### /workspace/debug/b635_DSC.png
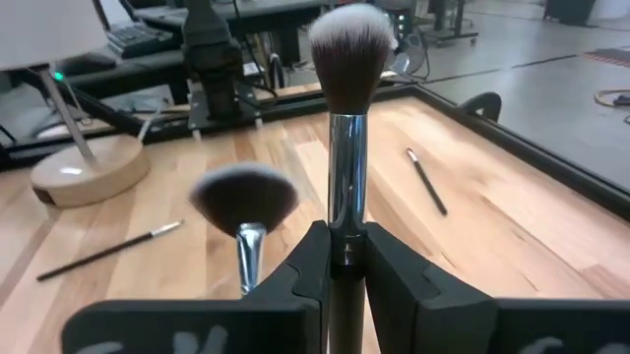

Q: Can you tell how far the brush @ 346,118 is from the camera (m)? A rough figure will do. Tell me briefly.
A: About 0.1 meters.
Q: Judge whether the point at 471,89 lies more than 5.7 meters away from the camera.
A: Nope.
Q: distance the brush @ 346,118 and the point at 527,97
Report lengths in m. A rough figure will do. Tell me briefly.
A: 3.2 meters or so.
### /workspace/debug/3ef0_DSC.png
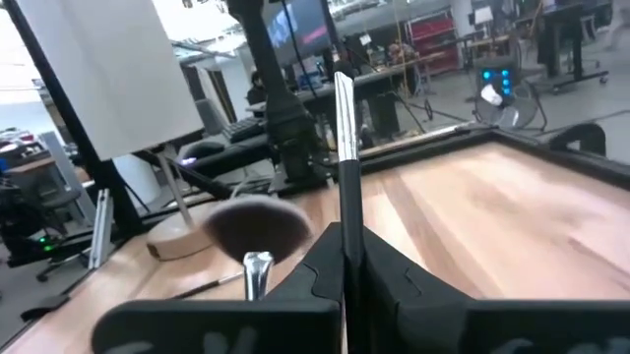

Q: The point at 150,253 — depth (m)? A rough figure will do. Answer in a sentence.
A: It's roughly 0.5 meters from the lens.
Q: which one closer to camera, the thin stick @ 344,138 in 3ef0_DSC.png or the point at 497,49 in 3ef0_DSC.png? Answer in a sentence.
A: It looks like the thin stick @ 344,138 in 3ef0_DSC.png is nearer.
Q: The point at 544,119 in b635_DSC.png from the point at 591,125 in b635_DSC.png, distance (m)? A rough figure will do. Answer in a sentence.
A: I'd say 0.3 meters.
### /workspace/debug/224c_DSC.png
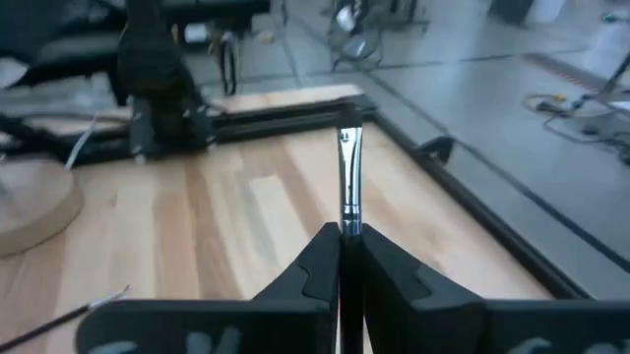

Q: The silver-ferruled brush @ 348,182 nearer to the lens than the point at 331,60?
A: Yep.
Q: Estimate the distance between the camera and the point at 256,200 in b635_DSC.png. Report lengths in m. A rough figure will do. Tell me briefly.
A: Depth: 0.2 meters.
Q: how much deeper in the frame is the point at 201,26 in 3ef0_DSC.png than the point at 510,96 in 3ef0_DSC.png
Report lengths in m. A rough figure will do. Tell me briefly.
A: About 0.9 meters.
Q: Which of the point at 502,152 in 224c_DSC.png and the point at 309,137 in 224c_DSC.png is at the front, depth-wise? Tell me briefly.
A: The point at 309,137 in 224c_DSC.png, by the look of it.
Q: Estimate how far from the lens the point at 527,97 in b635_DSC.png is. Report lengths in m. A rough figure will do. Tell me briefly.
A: About 2.7 meters from the camera.
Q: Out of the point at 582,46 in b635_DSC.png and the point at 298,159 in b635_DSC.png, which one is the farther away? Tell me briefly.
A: The point at 582,46 in b635_DSC.png.
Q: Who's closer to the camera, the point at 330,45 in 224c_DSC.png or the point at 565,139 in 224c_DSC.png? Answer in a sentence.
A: The closer one is the point at 565,139 in 224c_DSC.png.
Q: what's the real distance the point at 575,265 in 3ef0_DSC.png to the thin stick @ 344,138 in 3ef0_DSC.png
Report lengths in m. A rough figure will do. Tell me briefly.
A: 0.3 meters
